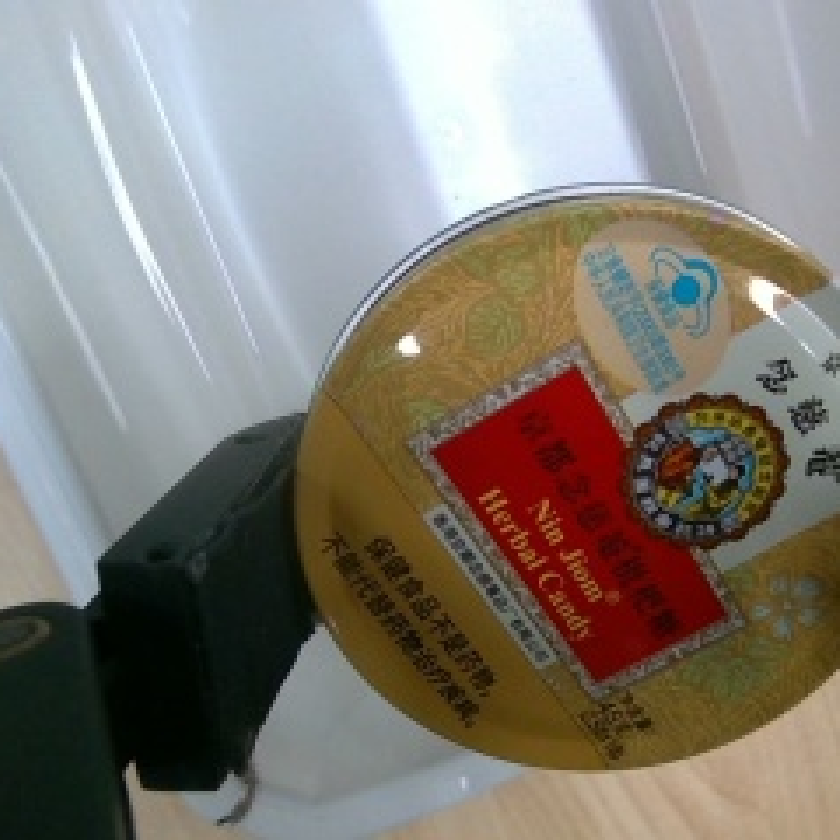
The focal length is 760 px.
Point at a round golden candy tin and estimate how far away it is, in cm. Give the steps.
Position in the image: (603, 495)
Edges: (476, 746), (742, 214)
Apparent size = √((742 − 476)² + (746 − 214)²) = 595 px
Physical size ≈ 6.6 cm
Depth = focal length × physical size / apparent size = 760 × 6.6 / 595 = 8.4 cm
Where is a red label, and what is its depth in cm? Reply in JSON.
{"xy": [533, 463], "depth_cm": 7.9}
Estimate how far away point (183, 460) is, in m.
0.219
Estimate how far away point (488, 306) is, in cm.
7.5
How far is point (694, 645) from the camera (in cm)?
8.6
